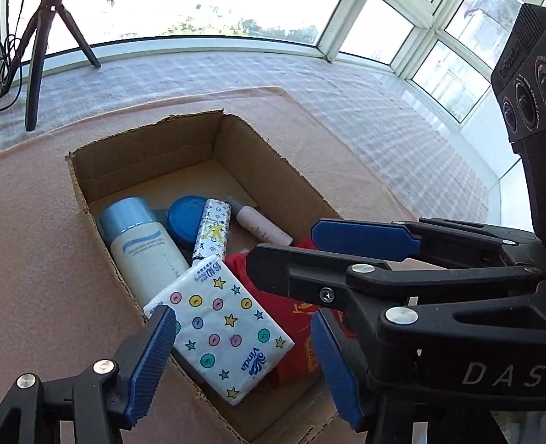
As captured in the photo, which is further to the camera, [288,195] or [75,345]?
[288,195]

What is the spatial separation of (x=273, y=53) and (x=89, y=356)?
74.5cm

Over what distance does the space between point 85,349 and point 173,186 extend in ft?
0.557

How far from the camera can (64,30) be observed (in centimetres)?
29.6

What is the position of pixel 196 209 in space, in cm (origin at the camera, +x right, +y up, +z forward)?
(-6.5, 1.1, 23.6)

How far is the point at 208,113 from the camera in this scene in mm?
256

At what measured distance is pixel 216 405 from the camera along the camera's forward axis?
166 mm

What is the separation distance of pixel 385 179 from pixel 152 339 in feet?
1.477

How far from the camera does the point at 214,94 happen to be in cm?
40.6

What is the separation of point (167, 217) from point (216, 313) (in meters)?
0.114

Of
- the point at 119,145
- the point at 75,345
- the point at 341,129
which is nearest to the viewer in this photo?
the point at 75,345

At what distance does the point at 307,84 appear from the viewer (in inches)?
23.05

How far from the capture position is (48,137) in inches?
9.49

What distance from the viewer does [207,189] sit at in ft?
0.909

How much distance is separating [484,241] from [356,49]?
44.19 inches

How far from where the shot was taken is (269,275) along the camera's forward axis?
0.106m

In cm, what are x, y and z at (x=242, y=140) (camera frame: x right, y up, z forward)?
(-3.0, 8.2, 27.4)

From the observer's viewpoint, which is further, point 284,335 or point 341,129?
point 341,129

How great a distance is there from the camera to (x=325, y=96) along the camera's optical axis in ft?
1.891

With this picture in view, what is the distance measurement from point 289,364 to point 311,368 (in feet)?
0.069

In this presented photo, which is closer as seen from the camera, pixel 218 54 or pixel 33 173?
pixel 33 173

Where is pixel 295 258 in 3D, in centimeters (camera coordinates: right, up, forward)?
(0.8, -1.3, 9.9)

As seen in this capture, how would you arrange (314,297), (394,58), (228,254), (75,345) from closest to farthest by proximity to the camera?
1. (314,297)
2. (75,345)
3. (228,254)
4. (394,58)
